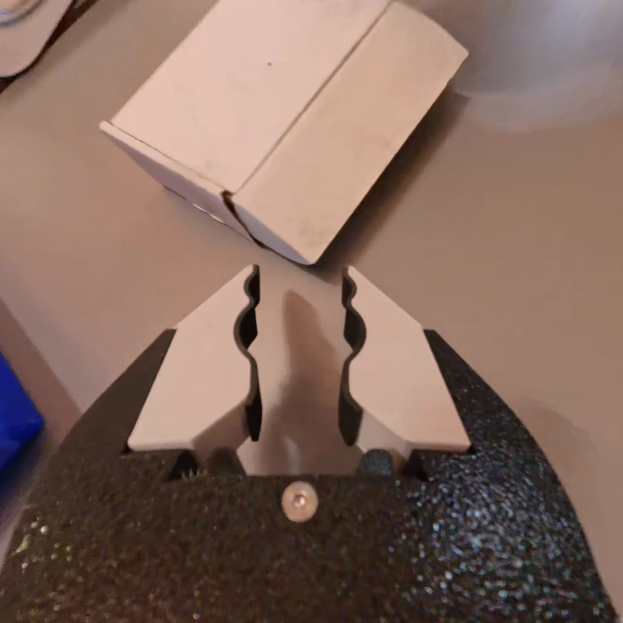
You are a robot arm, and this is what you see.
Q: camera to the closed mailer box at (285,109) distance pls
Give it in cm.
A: 14.8
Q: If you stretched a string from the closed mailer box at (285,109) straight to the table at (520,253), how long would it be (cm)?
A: 14.7
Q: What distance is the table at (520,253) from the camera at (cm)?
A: 16.2
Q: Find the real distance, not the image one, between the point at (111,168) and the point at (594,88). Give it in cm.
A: 33.9
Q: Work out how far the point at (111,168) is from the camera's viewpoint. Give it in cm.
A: 23.1
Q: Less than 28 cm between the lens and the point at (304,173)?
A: Yes
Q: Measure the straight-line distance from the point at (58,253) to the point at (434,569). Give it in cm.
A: 28.6
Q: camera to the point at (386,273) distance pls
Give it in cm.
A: 17.2
